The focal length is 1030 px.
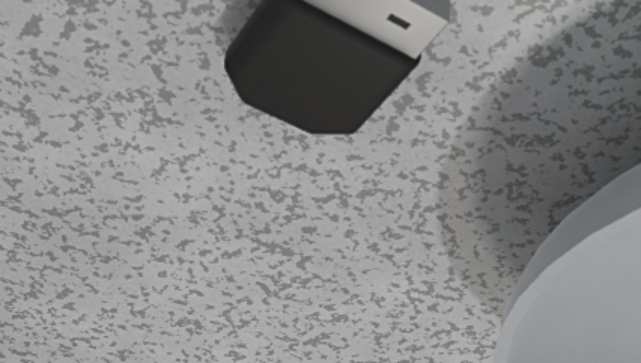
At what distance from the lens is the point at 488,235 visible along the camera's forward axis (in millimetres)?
246

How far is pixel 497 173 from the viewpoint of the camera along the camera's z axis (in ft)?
0.75

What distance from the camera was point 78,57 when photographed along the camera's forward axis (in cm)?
21.4

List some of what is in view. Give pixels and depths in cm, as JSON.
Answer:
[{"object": "plug", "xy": [333, 38], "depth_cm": 18.9}]

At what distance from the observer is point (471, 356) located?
0.29 metres

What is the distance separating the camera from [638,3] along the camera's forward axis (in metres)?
0.19
